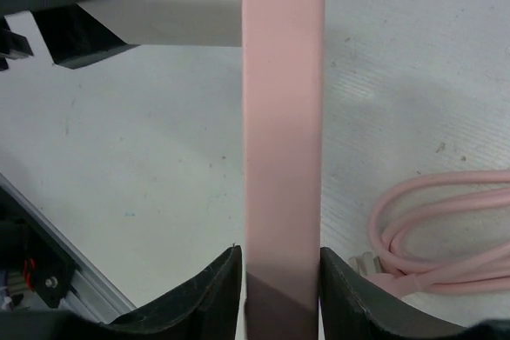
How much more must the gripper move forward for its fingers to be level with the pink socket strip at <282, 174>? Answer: 7 mm
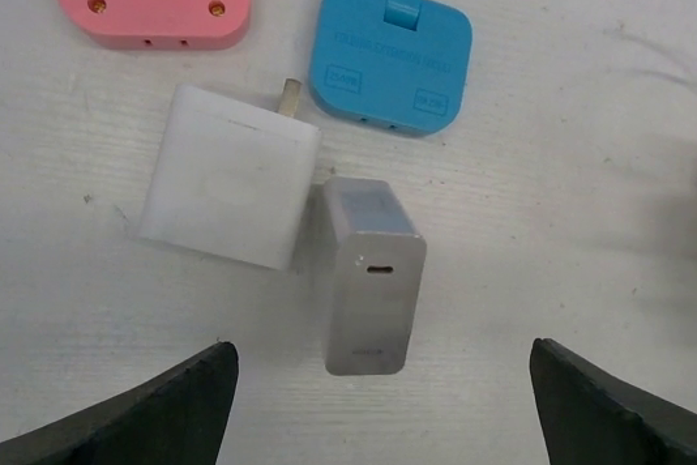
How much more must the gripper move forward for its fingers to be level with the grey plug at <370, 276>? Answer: 19 mm
